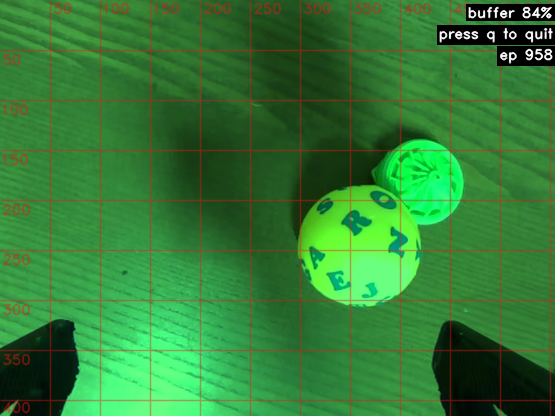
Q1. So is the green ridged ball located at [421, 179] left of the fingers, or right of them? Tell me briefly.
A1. I'd say right.

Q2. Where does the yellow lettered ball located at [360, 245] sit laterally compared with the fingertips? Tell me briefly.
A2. My estimate is 0.053m right.

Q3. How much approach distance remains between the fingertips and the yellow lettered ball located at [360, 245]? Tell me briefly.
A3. 0.083m forward.

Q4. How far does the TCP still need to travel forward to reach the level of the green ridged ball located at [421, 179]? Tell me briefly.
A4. Approx. 0.134m.

